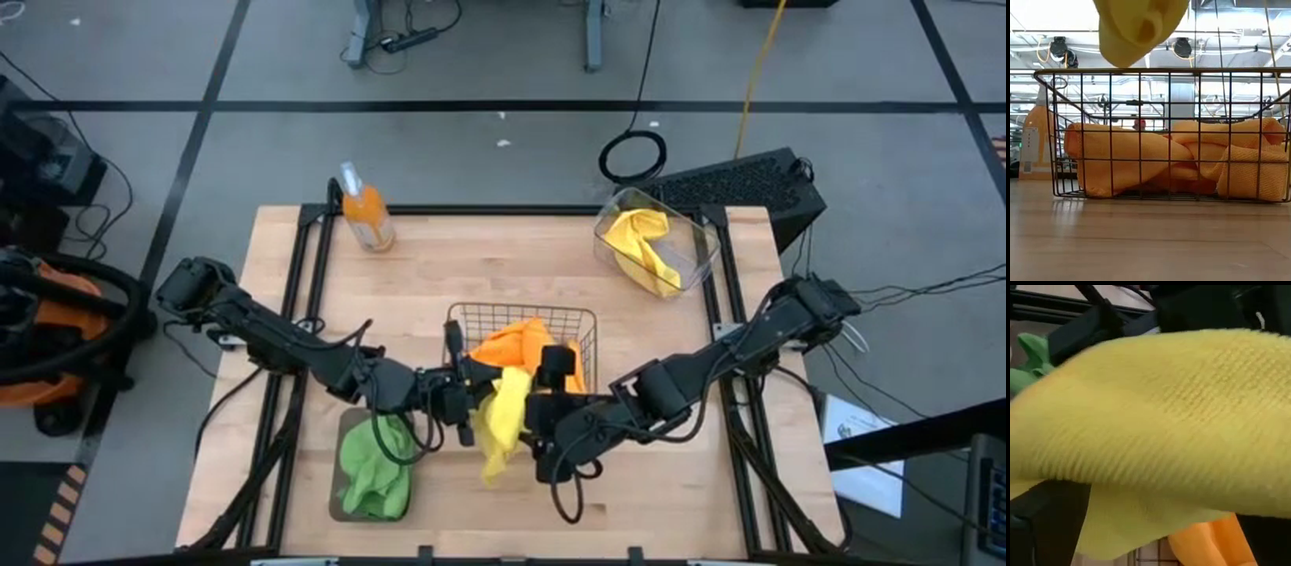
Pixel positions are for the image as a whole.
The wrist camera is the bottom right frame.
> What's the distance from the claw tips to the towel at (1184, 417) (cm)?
4.6 centimeters
